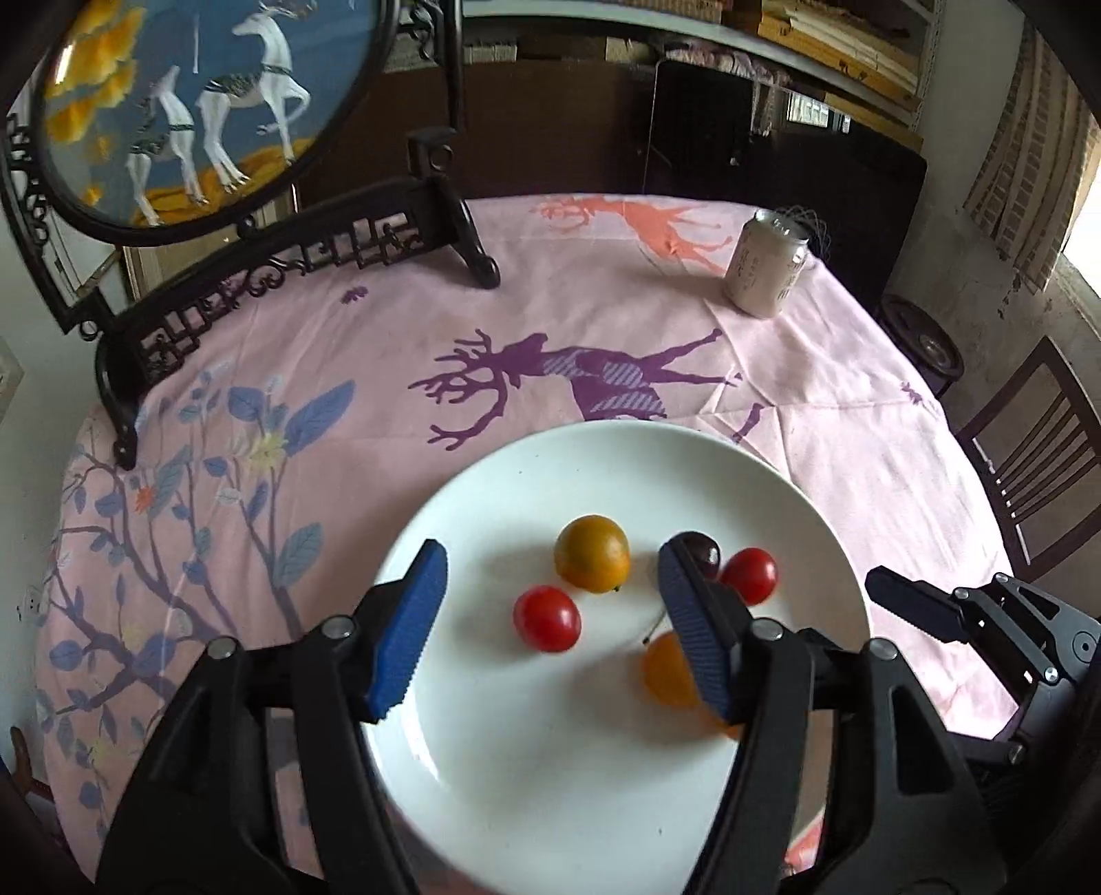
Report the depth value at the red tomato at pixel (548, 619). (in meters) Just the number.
0.168

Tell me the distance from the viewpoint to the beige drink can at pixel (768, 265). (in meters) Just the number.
0.306

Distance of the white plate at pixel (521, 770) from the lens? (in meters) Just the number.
0.148

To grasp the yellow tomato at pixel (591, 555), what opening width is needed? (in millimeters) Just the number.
35

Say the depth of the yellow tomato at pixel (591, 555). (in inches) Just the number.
7.1

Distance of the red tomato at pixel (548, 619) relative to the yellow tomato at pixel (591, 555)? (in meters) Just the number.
0.034

